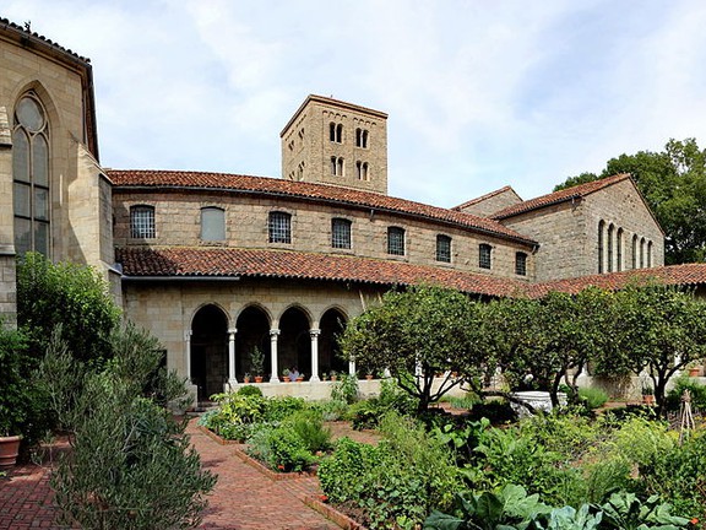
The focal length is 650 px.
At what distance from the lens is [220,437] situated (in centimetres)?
1663

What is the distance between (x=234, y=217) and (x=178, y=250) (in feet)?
9.11

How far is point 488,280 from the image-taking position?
32437 mm

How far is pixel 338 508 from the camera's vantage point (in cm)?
991

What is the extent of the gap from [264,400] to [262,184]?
12.5 m

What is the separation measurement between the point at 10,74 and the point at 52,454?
10.0 metres

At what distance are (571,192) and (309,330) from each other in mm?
18275

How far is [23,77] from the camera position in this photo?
1761 cm

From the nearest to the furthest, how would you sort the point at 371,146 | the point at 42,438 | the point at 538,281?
the point at 42,438 < the point at 538,281 < the point at 371,146

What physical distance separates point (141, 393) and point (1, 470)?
633cm

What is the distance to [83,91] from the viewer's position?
20771mm

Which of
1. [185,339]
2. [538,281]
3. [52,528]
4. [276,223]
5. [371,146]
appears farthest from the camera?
[371,146]

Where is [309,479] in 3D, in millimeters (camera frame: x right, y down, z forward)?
(-818, 4052, 12277)

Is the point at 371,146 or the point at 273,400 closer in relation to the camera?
the point at 273,400

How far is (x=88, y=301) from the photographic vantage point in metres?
15.8

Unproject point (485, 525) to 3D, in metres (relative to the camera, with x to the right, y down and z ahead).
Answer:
(1.51, 2.95, 7.26)

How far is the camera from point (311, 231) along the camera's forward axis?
28.9 meters

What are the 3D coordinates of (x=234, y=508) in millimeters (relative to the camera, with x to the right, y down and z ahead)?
(-1841, 3800, 10174)

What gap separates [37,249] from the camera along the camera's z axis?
18359 millimetres

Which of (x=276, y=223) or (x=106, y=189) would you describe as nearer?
(x=106, y=189)

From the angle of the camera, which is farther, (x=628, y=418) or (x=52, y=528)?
(x=628, y=418)

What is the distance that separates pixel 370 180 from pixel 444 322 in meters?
44.5

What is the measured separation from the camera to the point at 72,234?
19.1m
